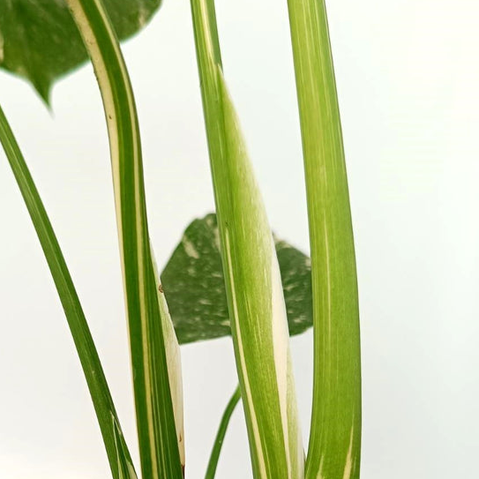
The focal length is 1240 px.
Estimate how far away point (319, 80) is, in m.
0.239
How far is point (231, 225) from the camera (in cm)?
24.5
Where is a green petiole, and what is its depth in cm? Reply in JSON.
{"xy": [213, 468], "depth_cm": 31.1}
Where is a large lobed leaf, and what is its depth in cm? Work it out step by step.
Position in the image: (208, 284)
Edges: (161, 280), (311, 290)
Size in pixels = √((311 - 161)² + (290 - 280)²) = 150 px
Physical size ≈ 4.3 cm
Depth = focal length · physical size / size in pixels = 1240 · 4.3 / 150 = 35.5 cm
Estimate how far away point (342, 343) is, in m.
0.241
